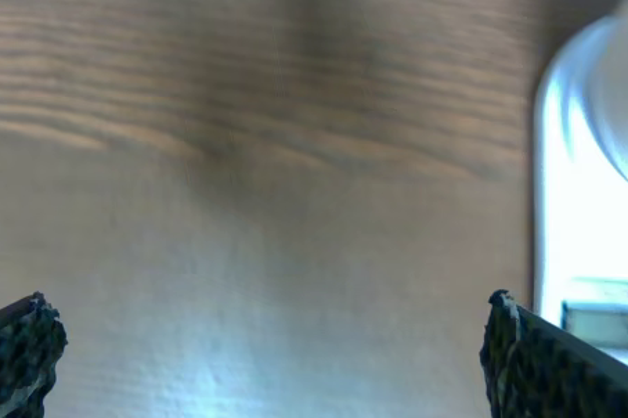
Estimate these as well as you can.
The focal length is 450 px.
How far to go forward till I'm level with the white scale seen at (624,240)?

Approx. 13.4 centimeters.

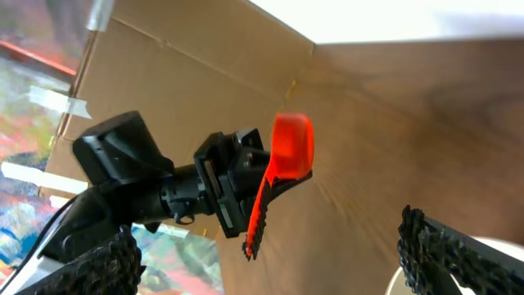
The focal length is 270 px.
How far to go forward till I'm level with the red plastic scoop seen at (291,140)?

Approx. 14.3 centimeters.

